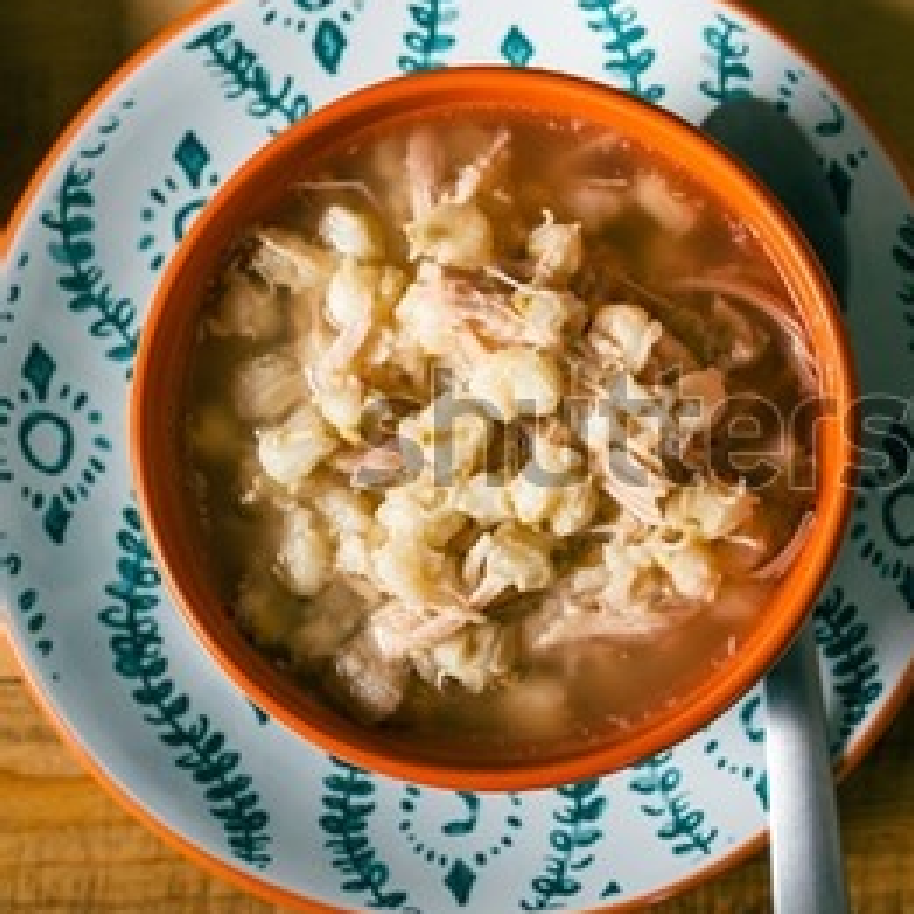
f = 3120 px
**check: width of the orange ceramic bowl seen at (194, 488) < 0.3 m? (Y/N)**
Y.

**Would you mind estimating how wide the bowl of pozole seen at (495, 425) is in m?**
roughly 0.153 m

**How far back from the lens is the orange ceramic bowl seen at (194, 488) in m?**
Somewhere near 0.661 m.

